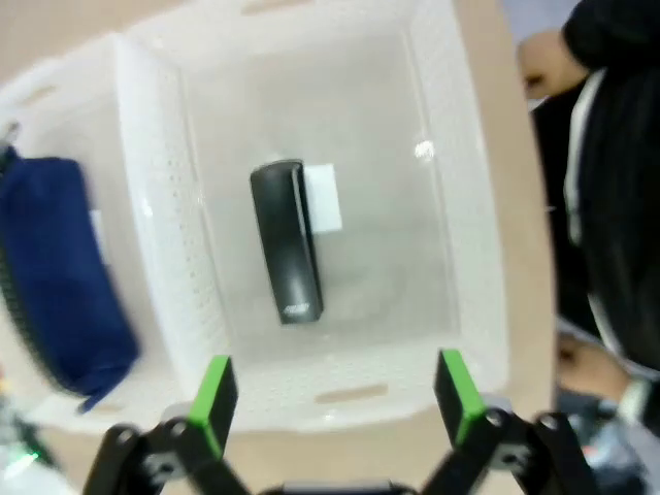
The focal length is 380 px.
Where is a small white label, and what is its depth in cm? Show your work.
Pixel: (320, 175)
Opposite edges: (317, 165), (327, 231)
Span in the image = √((327 - 317)² + (231 - 165)²) = 67 px
Physical span ≈ 5.0 cm
Depth = focal length × physical span / span in the image = 380 × 5.0 / 67 = 28.4 cm
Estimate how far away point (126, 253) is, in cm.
29.3
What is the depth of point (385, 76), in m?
0.264
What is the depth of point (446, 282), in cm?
28.8
